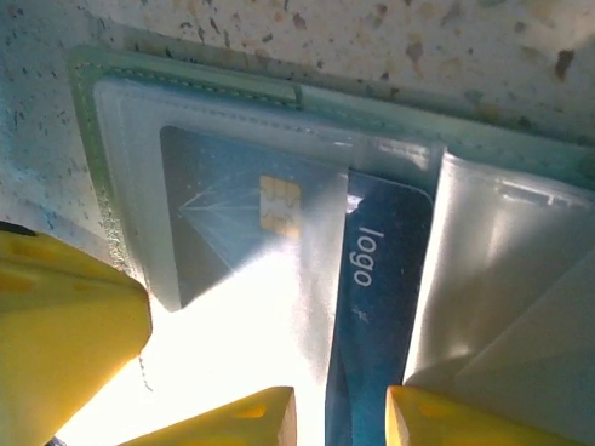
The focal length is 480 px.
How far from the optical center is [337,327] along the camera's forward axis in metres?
0.09

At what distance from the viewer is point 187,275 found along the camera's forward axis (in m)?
0.12

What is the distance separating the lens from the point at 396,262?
7.9cm

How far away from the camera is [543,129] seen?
61 mm

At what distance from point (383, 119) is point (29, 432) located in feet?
0.29

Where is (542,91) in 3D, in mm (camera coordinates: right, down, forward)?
(32, -17, 60)

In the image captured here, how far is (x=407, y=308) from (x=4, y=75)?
0.13 metres

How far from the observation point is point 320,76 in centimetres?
7.9

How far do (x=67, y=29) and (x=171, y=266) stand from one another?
0.198 feet

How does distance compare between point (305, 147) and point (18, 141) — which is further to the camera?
point (18, 141)

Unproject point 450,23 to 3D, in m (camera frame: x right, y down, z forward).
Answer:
(0.021, -0.027, 0.064)

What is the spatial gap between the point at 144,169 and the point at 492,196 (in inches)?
3.02

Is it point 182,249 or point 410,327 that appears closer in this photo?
point 410,327

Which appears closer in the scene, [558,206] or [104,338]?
[558,206]

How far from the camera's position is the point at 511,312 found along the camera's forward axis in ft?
0.23

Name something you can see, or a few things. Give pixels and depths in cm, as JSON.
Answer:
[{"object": "grey-green bifold", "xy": [189, 76], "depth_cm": 9.6}, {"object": "dark blue credit card", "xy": [376, 303], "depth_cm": 8.5}]

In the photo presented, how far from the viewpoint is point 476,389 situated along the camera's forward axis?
79 millimetres

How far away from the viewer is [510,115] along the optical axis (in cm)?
6.3
